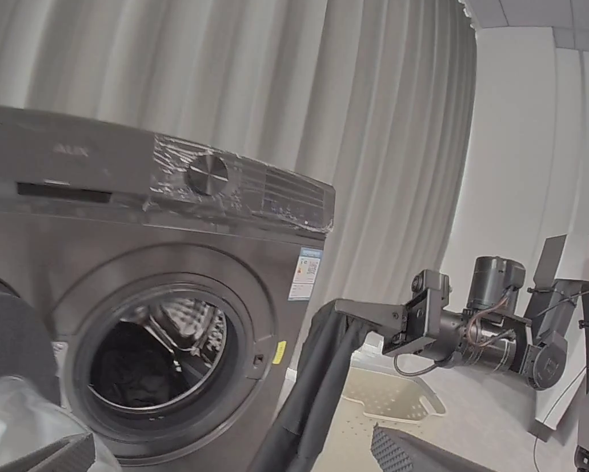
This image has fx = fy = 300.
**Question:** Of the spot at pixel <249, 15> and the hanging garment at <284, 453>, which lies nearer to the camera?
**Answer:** hanging garment at <284, 453>

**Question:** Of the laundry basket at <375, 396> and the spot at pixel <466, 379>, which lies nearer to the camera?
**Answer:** laundry basket at <375, 396>

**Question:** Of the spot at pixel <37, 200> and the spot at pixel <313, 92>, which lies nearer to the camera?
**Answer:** spot at pixel <37, 200>

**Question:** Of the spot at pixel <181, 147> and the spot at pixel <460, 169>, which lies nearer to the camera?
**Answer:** spot at pixel <181, 147>

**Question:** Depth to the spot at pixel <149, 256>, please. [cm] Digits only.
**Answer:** 38.2

